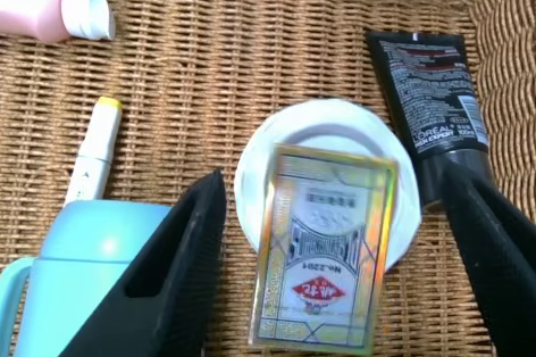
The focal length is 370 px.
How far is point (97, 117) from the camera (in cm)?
20.3
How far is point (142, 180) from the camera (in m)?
0.218
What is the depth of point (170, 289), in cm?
7.3
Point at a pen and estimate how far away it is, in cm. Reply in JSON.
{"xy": [91, 147], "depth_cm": 19.9}
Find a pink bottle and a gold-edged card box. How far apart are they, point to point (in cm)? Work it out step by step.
Pink bottle: at (15, 8), depth ≈ 19.2 cm
Gold-edged card box: at (321, 255), depth ≈ 17.6 cm
Offset in the image plane ≈ 20.5 cm
Depth offset = 19.2 − 17.6 = 1.6 cm
Distance = √(offset in the image plane² + depth offset²) = √(20.5² + 1.6²) = 20.6 cm
